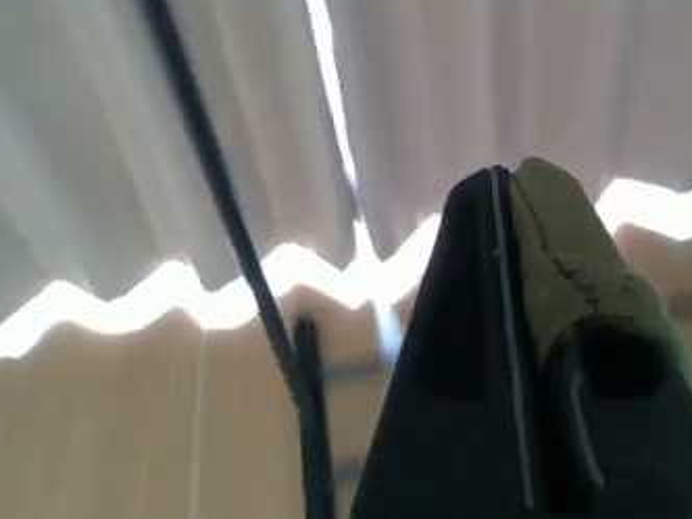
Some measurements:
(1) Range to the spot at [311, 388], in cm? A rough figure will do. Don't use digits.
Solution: One hundred three centimetres.
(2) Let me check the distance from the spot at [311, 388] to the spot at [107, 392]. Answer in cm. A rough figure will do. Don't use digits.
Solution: Thirty-one centimetres.
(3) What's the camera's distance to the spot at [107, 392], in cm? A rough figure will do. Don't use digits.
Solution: One hundred ten centimetres.
